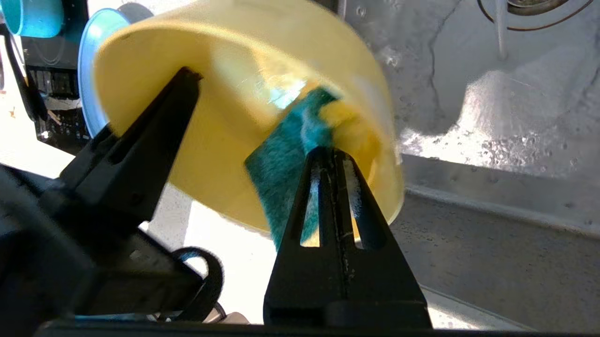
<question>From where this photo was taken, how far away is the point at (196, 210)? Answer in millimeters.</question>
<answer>The camera is 350 mm from the point at (196, 210).</answer>
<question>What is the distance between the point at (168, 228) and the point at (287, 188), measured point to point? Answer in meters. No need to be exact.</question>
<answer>Straight line: 0.31 m.</answer>
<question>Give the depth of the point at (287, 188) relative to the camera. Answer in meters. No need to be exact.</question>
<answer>It's about 0.14 m away.</answer>
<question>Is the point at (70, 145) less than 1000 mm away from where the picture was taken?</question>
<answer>yes</answer>
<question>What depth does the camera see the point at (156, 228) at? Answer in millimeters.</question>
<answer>Depth: 410 mm.</answer>
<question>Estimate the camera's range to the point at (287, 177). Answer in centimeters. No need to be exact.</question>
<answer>Estimated at 14 cm.</answer>
